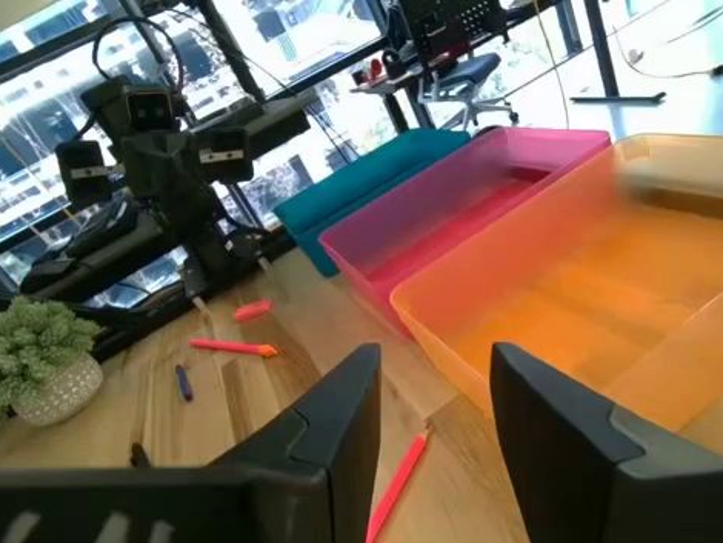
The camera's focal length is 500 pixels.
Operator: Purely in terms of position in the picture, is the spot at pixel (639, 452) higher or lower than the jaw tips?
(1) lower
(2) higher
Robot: (1)
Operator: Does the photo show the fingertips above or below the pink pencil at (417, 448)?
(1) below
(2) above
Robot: (2)
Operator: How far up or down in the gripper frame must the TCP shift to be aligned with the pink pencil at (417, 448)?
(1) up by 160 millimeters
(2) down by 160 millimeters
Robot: (2)
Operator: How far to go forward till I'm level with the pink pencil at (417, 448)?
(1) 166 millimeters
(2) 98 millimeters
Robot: (1)
